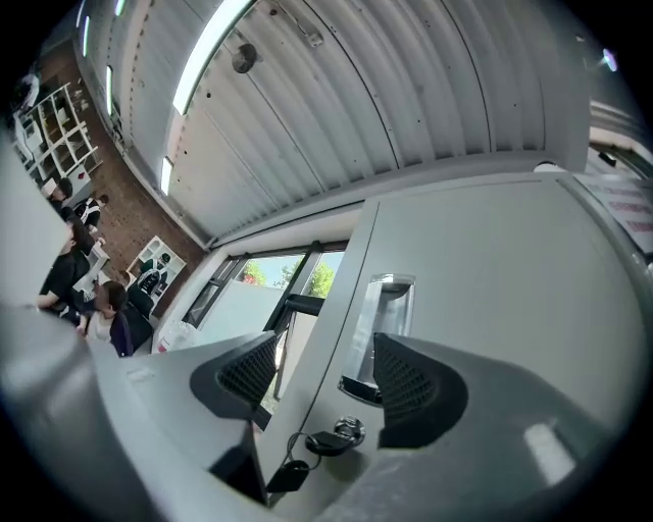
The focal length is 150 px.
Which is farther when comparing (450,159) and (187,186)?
(187,186)

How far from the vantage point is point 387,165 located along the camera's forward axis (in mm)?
1036

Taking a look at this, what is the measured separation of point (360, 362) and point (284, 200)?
184.0 centimetres

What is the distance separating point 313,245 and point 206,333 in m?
1.888

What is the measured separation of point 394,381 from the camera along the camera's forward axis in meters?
0.065

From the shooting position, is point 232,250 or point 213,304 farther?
point 232,250

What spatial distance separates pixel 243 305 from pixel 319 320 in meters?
1.861

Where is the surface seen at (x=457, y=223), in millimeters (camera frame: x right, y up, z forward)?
(138, 36, 128)

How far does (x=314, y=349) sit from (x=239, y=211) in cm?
259.9

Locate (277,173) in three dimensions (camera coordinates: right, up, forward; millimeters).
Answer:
(-485, 883, 1445)

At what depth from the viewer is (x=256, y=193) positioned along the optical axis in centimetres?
176.1

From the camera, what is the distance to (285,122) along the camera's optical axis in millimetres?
1010

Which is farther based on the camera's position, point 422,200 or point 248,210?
point 248,210

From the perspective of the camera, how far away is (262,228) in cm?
196.3

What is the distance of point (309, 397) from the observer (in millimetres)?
96

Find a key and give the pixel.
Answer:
(329, 440)

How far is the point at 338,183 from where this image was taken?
4.311 ft

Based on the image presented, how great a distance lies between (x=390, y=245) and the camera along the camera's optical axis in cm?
16.1
